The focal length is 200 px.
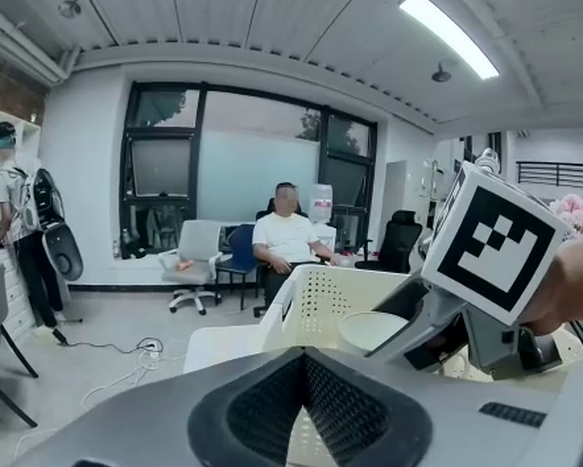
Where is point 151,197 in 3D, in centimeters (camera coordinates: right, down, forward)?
(-174.4, -47.6, 220.7)

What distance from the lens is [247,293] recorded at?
7.434 feet

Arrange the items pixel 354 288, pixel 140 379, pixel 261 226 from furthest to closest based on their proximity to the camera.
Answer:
1. pixel 261 226
2. pixel 140 379
3. pixel 354 288

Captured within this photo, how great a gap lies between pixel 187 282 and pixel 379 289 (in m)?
1.780

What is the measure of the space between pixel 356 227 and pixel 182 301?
2.728 m

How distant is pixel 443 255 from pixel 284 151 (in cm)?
277.3

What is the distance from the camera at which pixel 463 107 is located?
2.160 m

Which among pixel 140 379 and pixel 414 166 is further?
pixel 414 166

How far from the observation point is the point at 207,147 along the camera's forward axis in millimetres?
2326

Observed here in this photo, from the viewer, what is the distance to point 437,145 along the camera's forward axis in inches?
119.39

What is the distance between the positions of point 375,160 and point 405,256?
1755 millimetres

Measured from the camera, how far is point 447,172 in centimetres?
266.3

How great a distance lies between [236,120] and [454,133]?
135.36 inches

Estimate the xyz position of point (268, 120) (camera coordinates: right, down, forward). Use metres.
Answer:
(-0.313, -1.511, 2.499)

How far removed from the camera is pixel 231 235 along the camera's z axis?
85.73 inches

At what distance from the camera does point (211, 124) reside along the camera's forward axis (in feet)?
7.539

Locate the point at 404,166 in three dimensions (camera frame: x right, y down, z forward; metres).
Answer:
(1.511, -0.926, 2.430)

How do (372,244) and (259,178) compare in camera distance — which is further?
(372,244)

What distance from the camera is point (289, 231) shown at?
1.677m

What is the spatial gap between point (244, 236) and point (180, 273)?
0.750 meters

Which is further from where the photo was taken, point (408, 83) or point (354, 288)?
point (408, 83)

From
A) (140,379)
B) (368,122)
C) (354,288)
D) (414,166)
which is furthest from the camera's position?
(368,122)

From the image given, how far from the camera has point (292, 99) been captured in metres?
2.510
